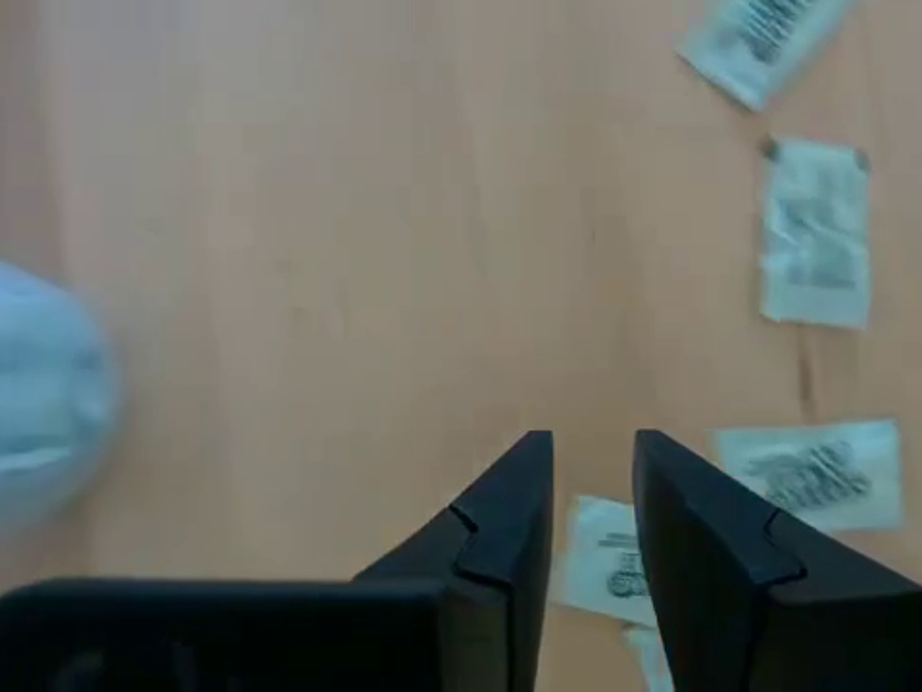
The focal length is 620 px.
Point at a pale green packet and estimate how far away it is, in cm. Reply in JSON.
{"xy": [813, 260], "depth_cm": 19.9}
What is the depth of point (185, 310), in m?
0.206
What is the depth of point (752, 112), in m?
0.205
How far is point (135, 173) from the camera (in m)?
0.212
